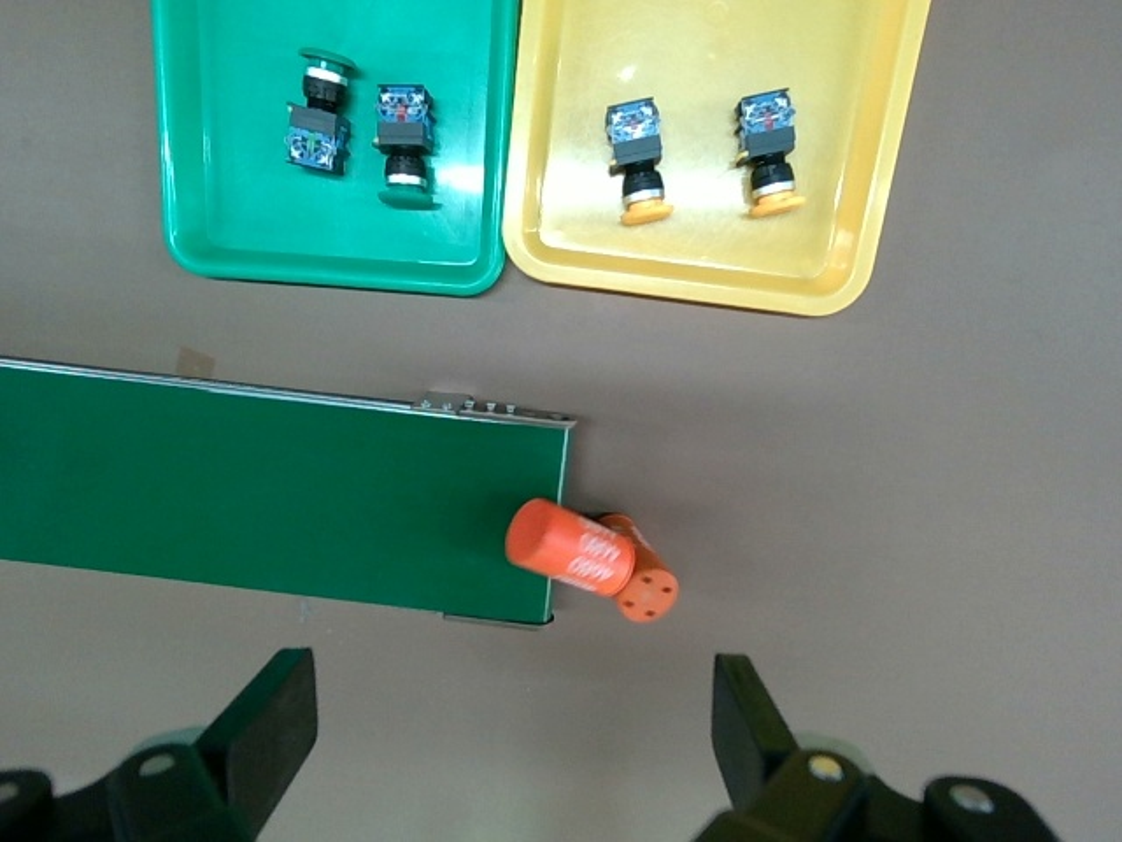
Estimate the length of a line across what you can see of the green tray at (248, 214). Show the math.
Actual size ≈ 24.9 cm
Opposite edges: (160, 148), (505, 148)
Size in the image = 505 - 160 = 345 px
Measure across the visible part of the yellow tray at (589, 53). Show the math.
Actual size ≈ 26.6 cm
Opposite edges: (511, 125), (894, 160)
Size in the image = √((894 - 511)² + (160 - 125)²) = 385 px
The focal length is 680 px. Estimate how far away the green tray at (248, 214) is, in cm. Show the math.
Distance from the camera = focal length × actual size / size in the image = 680 × 24.9 / 345 = 49.1 cm
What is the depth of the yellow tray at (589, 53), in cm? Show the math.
Distance from the camera = focal length × actual size / size in the image = 680 × 26.6 / 385 = 47.0 cm
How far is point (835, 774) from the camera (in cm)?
10.1
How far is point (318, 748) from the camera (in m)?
0.618
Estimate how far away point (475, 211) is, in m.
0.508
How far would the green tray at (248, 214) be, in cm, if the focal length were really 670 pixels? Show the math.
Distance from the camera = focal length × actual size / size in the image = 670 × 24.9 / 345 = 48.4 cm
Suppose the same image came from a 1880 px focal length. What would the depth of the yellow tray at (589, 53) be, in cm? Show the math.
Distance from the camera = focal length × actual size / size in the image = 1880 × 26.6 / 385 = 129.9 cm
